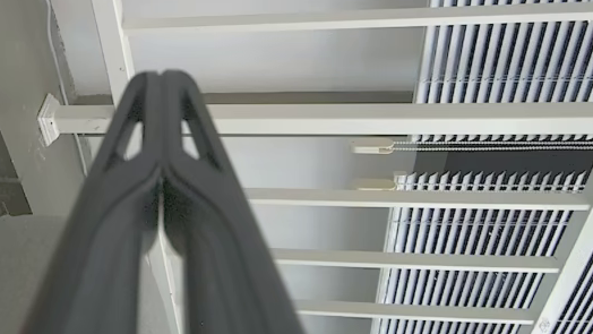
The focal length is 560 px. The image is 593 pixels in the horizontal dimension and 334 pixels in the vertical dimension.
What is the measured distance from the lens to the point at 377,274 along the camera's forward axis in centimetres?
131.6

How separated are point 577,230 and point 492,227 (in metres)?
0.131

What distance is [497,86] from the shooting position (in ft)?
3.281

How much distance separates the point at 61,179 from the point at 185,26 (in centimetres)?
45.0

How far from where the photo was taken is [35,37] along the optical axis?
0.890 meters

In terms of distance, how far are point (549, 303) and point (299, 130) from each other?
23.62 inches

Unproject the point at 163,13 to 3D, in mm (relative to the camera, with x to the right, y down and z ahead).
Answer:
(-256, -304, 1062)

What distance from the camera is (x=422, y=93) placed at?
1.001 metres

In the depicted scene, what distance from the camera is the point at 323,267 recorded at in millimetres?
1302

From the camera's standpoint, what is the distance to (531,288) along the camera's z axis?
4.304 ft

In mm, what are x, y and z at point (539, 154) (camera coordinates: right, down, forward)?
(411, -31, 1118)

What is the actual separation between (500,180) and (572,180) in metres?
0.117

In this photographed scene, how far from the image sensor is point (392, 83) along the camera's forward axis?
119.0 centimetres

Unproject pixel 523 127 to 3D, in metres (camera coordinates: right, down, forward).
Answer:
(0.354, -0.071, 1.015)

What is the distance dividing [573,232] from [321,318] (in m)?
0.542

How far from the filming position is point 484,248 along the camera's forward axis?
123.4cm

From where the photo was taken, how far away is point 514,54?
957 millimetres

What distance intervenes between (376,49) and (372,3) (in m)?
0.094
